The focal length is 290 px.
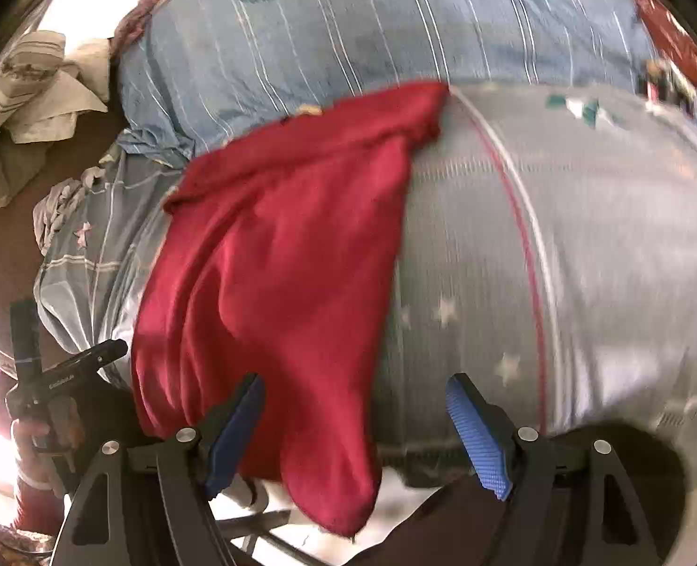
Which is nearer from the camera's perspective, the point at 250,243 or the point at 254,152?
the point at 250,243

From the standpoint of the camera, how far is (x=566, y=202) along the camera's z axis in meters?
0.17

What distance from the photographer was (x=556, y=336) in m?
0.14

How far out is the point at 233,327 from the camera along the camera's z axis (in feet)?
0.67

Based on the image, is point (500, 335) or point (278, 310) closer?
point (500, 335)

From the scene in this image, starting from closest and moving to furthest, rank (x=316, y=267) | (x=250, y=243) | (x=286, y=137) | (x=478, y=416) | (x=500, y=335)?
(x=478, y=416) → (x=500, y=335) → (x=316, y=267) → (x=250, y=243) → (x=286, y=137)

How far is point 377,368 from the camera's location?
0.17 m

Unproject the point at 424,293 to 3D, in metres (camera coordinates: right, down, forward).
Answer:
(0.049, 0.006, 0.181)

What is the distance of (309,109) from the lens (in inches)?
16.10

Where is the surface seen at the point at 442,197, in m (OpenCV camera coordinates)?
(0.073, -0.066, 0.209)

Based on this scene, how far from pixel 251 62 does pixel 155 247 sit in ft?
1.25

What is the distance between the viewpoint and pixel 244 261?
9.03 inches

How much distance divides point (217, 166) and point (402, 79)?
1.083 ft

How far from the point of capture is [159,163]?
51.8 cm

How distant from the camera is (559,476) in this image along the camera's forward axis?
0.160ft

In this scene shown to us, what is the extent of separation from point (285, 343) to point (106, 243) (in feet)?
1.61

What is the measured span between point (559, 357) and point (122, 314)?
51.5cm

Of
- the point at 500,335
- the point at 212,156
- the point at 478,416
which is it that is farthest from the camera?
the point at 212,156

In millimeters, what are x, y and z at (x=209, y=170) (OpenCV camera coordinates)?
(-210, -171, 378)

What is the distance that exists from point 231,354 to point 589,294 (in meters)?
0.25

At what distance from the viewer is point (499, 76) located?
1.075 ft

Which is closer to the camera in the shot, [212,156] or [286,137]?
[286,137]

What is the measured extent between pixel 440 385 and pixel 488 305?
2.20 inches
